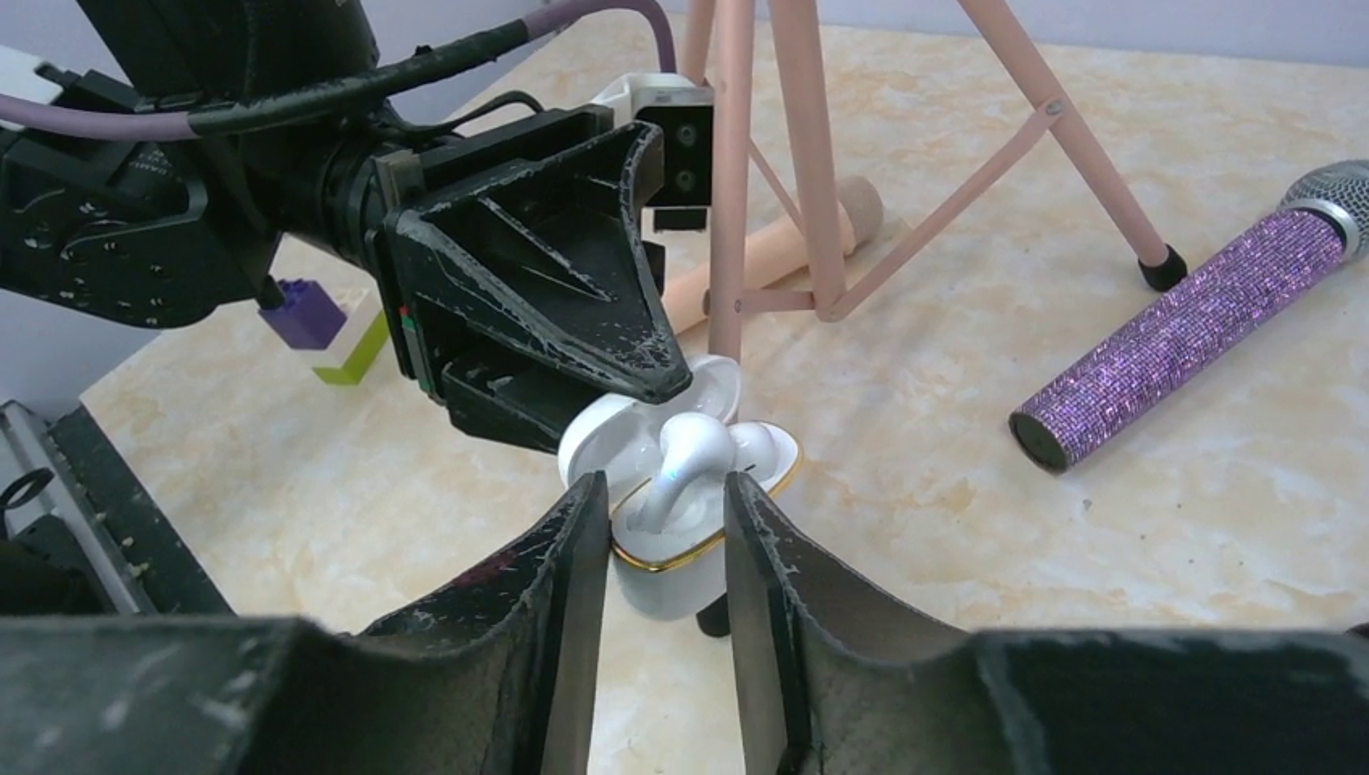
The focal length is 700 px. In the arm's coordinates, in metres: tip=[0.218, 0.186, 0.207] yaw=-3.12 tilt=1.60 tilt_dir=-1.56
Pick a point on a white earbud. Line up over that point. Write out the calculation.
White earbud: pixel (696, 439)
Where the gripper would land: (666, 488)
Offset right in the picture: about 0.008 m
Offset up in the picture: about 0.008 m
Picture right, in the arm's axes = (cos(yaw), sin(yaw)) = (cos(-3.12), sin(-3.12)) = (-1.000, -0.022)
Picture up, in the arm's axes = (-sin(yaw), cos(yaw)) = (0.022, -1.000)
Move = offset right * picture right + offset up * picture up = 0.008 * (-1.000, -0.022) + 0.008 * (0.022, -1.000) = (-0.008, -0.008) m
Goal = tip + move = (0.218, 0.186) + (-0.008, -0.008) = (0.210, 0.178) m
Distance to move = sqrt((-0.008)^2 + (-0.008)^2) = 0.011 m
Already lined up (within 0.02 m)? 0.011 < 0.02, so yes
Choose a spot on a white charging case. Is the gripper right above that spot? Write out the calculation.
White charging case: pixel (667, 564)
Where the gripper would land: (666, 488)
Offset right in the picture: about -0.001 m
Offset up in the picture: about -0.014 m
Picture right, in the arm's axes = (cos(yaw), sin(yaw)) = (cos(-3.12), sin(-3.12)) = (-1.000, -0.022)
Picture up, in the arm's axes = (-sin(yaw), cos(yaw)) = (0.022, -1.000)
Move = offset right * picture right + offset up * picture up = -0.001 * (-1.000, -0.022) + (-0.014) * (0.022, -1.000) = (0.001, 0.014) m
Goal = tip + move = (0.218, 0.186) + (0.001, 0.014) = (0.219, 0.200) m
Distance to move = sqrt(0.001^2 + 0.014^2) = 0.014 m
Lined up (within 0.02 m)? 0.014 < 0.02, so yes
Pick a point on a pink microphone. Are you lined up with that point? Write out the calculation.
Pink microphone: pixel (1300, 242)
Where the gripper would land: (666, 488)
Offset right in the picture: about 0.280 m
Offset up in the picture: about 0.195 m
Picture right, in the arm's axes = (cos(yaw), sin(yaw)) = (cos(-3.12), sin(-3.12)) = (-1.000, -0.022)
Picture up, in the arm's axes = (-sin(yaw), cos(yaw)) = (0.022, -1.000)
Move = offset right * picture right + offset up * picture up = 0.280 * (-1.000, -0.022) + 0.195 * (0.022, -1.000) = (-0.276, -0.201) m
Goal = tip + move = (0.218, 0.186) + (-0.276, -0.201) = (-0.058, -0.015) m
Distance to move = sqrt((-0.276)^2 + (-0.201)^2) = 0.341 m
Lined up (within 0.02 m)? 0.341 >= 0.02, so no
